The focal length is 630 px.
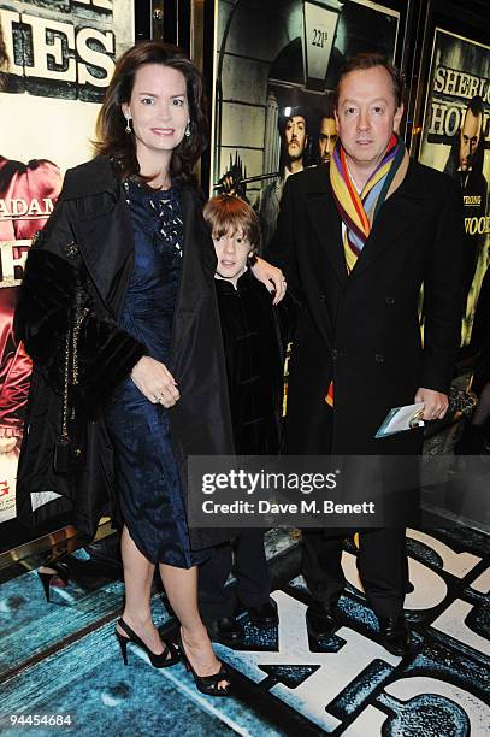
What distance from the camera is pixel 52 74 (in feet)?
7.59

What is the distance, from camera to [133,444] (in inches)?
73.0

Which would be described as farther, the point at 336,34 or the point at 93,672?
the point at 336,34

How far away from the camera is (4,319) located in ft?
8.02

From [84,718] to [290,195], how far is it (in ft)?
6.00

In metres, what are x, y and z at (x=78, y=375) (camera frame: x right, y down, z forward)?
(-0.46, 0.02, 1.75)

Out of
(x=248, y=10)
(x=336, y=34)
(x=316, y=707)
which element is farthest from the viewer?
(x=336, y=34)

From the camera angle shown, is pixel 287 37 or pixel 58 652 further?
pixel 287 37

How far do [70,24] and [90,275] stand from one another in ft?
3.98

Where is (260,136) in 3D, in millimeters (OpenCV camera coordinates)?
(76, -1128, 3055)

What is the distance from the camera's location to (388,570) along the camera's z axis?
2.28 metres

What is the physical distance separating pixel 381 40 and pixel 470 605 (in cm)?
307

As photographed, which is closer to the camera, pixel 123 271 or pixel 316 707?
pixel 123 271

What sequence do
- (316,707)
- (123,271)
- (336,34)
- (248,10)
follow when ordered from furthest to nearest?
(336,34), (248,10), (316,707), (123,271)

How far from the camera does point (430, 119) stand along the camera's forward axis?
429 cm

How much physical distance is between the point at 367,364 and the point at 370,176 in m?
0.61

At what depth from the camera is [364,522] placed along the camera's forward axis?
2215mm

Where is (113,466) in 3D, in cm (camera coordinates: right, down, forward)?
(-41, 31, 196)

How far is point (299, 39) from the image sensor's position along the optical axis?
3.13 meters

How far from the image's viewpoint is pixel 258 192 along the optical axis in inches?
125

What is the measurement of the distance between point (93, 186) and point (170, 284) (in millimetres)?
343

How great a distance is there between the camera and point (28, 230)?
95.0 inches

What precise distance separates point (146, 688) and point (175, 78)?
1.89m
